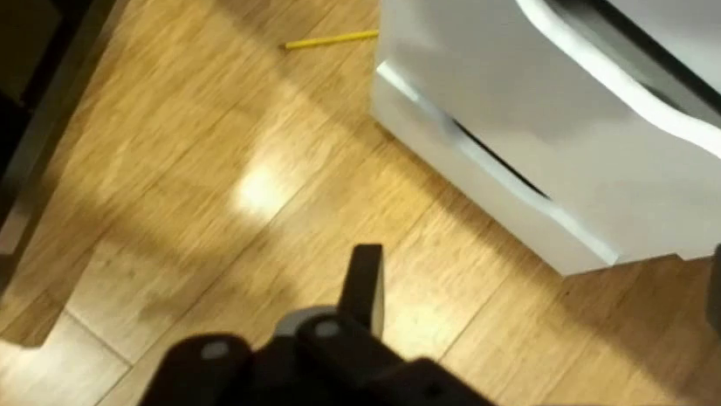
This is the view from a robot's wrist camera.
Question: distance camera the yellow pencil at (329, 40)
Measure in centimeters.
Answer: 86.3

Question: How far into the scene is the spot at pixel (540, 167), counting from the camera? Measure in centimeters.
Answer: 56.7

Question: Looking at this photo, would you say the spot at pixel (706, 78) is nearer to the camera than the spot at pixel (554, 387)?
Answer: yes

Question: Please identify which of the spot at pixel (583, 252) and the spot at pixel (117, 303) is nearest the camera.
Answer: spot at pixel (583, 252)

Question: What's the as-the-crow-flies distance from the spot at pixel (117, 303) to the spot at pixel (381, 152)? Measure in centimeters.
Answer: 36.7

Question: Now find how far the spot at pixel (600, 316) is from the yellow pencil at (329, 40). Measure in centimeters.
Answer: 51.2

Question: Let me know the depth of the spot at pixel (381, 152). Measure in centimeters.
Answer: 83.8

